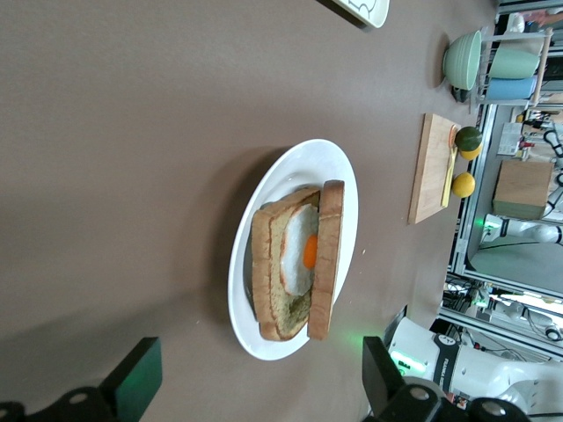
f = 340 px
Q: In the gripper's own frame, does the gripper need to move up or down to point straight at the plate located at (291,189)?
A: Go up.
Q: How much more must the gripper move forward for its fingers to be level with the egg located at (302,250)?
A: The egg located at (302,250) is 15.5 centimetres ahead.
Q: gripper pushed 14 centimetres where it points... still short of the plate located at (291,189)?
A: Yep
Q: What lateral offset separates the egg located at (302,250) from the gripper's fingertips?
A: Estimate: 2.7 centimetres to the right.
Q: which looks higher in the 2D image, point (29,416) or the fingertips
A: In the 2D image, the fingertips appear higher than point (29,416).
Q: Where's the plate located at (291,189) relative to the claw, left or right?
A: Looks like right.
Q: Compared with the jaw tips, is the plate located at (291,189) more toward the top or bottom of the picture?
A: The plate located at (291,189) is closer to the top edge than the jaw tips.
